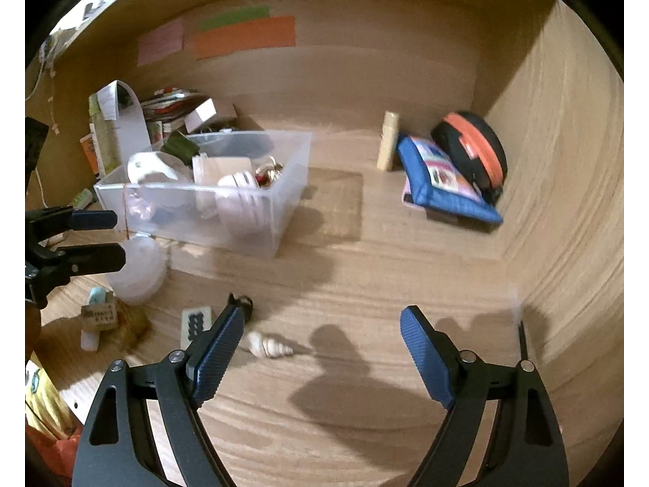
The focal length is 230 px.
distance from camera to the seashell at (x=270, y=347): 136 mm
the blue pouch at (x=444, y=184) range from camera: 227 mm
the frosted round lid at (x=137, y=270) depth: 156 mm
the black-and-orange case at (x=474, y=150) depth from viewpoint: 209 mm
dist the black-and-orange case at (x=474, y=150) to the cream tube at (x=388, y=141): 145 mm
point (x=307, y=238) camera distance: 234 mm
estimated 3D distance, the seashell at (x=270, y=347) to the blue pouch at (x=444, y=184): 237 mm
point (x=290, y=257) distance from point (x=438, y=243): 164 mm
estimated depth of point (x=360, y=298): 184 mm
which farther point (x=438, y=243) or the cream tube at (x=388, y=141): the cream tube at (x=388, y=141)
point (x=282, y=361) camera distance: 142 mm
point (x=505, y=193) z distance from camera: 217 mm
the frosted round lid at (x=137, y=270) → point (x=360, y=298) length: 196 mm
